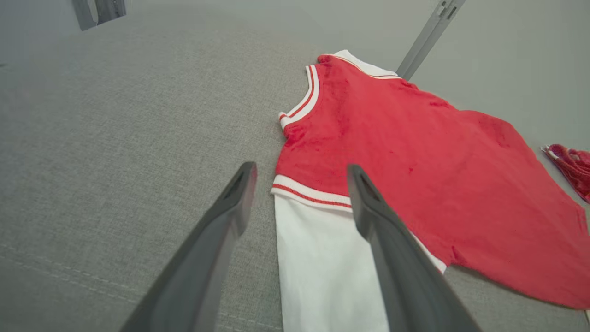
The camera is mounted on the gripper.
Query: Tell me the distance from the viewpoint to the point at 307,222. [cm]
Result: 17.4 cm from the camera.
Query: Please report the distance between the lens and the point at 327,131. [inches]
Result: 9.3 in from the camera.
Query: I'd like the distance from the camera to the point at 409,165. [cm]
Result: It's about 23.8 cm away.
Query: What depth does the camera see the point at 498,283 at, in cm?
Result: 19.2 cm from the camera.
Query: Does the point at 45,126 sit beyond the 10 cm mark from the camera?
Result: Yes
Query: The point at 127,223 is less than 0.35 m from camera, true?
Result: Yes
